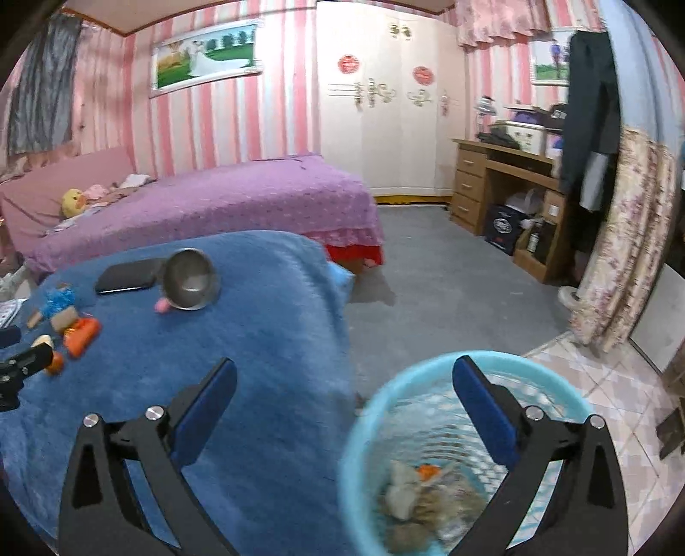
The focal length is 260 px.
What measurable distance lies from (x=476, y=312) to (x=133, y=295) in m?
1.227

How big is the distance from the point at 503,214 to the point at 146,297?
2.010 m

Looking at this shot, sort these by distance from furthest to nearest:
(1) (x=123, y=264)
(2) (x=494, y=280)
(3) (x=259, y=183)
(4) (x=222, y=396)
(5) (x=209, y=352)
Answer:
(2) (x=494, y=280) → (3) (x=259, y=183) → (1) (x=123, y=264) → (5) (x=209, y=352) → (4) (x=222, y=396)

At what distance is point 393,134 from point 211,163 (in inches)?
77.85

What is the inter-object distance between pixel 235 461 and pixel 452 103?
304.5 cm

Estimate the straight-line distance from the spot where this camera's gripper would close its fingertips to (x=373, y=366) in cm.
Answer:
78.4

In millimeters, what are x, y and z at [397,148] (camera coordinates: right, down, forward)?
(519, -1278, 2282)

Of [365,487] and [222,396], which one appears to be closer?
[222,396]

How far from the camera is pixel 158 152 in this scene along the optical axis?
2211mm

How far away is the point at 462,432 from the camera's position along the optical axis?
0.275m

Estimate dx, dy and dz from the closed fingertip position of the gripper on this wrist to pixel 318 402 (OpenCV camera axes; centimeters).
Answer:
(-2.3, 7.0, 8.4)

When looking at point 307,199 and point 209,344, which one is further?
point 307,199

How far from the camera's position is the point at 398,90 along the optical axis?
1981 mm

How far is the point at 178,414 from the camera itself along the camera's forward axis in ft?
0.210

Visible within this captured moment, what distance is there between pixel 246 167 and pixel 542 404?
6.957ft

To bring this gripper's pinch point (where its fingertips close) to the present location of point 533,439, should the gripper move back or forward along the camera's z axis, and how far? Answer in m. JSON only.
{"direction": "back", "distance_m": 0.079}

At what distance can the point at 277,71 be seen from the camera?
83.10 inches

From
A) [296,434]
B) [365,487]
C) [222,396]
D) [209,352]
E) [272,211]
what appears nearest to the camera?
[222,396]

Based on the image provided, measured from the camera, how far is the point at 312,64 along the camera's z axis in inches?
84.70

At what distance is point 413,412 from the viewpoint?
242 mm

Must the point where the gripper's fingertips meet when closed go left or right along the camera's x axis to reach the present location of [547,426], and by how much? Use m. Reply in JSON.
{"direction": "right", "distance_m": 0.061}

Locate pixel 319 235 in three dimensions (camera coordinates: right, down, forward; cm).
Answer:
(-9.7, -18.6, 107.3)

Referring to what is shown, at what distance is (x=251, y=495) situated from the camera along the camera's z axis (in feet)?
0.427

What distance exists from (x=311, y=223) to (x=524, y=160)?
148.8 cm

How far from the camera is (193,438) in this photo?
0.064 metres

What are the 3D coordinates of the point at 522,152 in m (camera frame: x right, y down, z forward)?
(1.140, -0.816, 1.244)

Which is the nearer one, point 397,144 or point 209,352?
point 209,352
